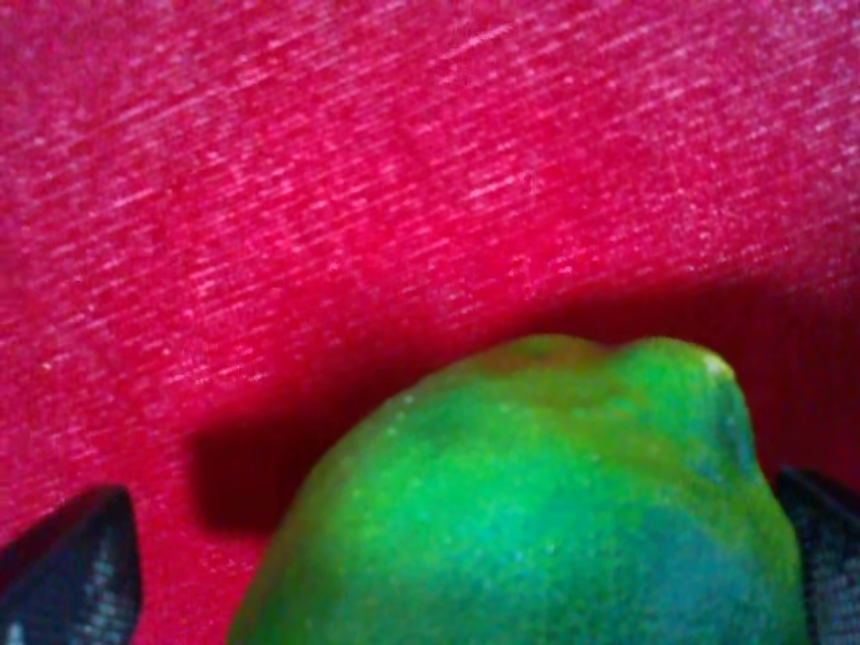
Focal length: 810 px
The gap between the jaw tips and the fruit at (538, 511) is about 0.047 m.
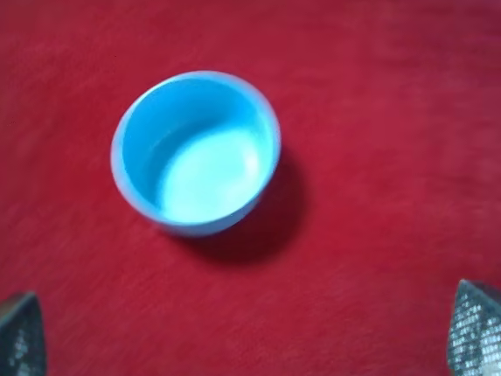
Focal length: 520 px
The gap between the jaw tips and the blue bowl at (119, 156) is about 0.271 m.
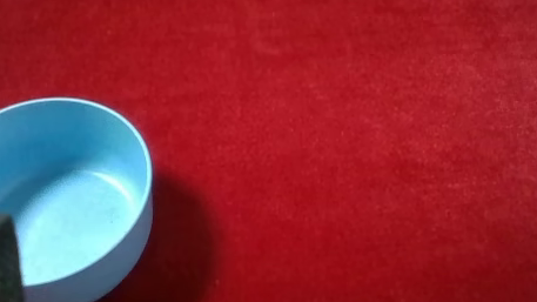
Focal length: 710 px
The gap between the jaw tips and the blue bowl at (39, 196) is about 0.339 m.
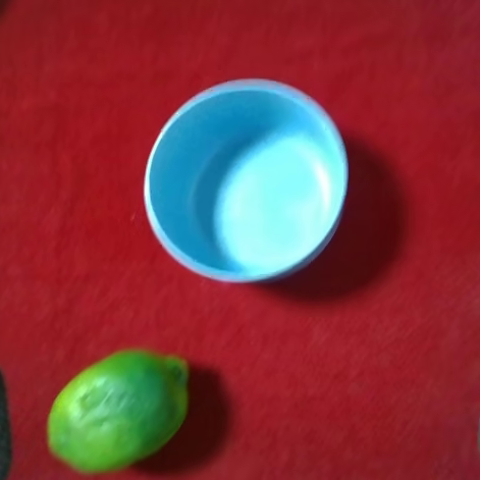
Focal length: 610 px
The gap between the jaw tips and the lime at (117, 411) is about 0.227 m.
